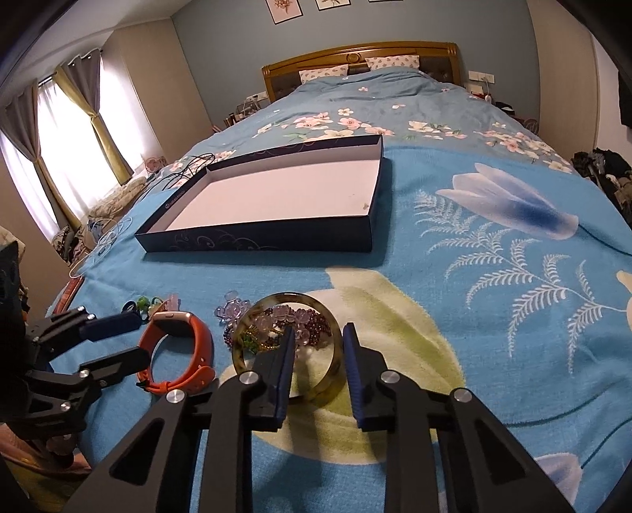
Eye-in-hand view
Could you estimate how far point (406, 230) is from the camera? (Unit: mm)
Roughly 180 millimeters.

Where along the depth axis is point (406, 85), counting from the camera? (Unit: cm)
117.0 centimeters from the camera.

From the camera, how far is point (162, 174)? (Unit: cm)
I'd say 95.6 centimeters.

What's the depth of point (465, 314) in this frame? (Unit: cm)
I'd say 12.0 centimeters.

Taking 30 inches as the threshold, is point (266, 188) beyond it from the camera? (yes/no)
No.

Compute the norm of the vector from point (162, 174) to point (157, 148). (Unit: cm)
About 148.4 centimeters, straight-line.

